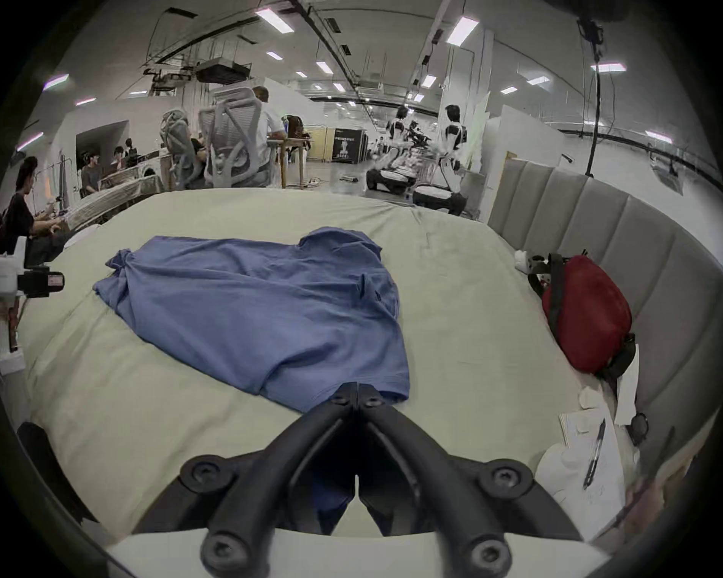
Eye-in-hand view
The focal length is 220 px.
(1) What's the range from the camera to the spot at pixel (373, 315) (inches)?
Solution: 11.5 in
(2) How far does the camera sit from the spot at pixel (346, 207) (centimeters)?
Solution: 73.6 cm
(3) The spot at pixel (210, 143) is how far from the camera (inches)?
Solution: 41.0 in
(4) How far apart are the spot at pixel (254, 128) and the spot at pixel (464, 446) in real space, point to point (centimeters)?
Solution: 170.9 cm
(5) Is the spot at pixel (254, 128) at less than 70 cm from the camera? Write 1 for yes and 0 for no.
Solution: 0
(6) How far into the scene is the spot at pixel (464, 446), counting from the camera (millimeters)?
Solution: 169 mm
